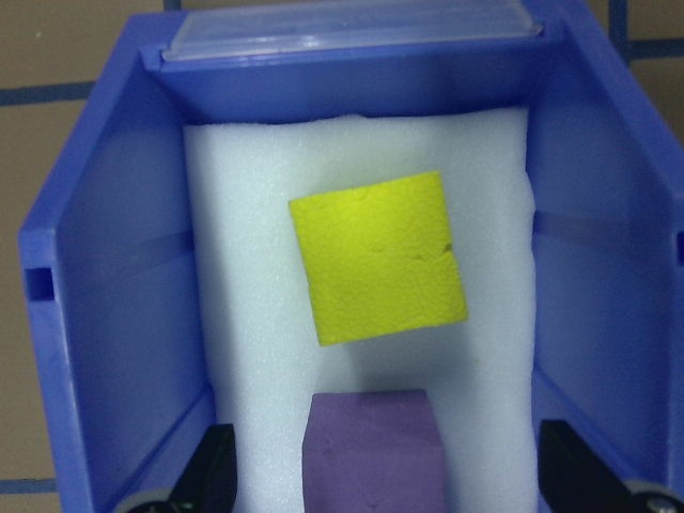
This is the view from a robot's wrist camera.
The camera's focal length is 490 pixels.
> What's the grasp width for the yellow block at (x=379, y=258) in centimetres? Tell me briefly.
The yellow block at (x=379, y=258) measures 5.6 centimetres across.
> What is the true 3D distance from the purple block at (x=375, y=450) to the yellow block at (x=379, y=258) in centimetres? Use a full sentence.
The distance separating the purple block at (x=375, y=450) and the yellow block at (x=379, y=258) is roughly 8.0 centimetres.
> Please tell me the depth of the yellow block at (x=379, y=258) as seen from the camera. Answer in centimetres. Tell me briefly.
The yellow block at (x=379, y=258) sits 18.8 centimetres from the camera.
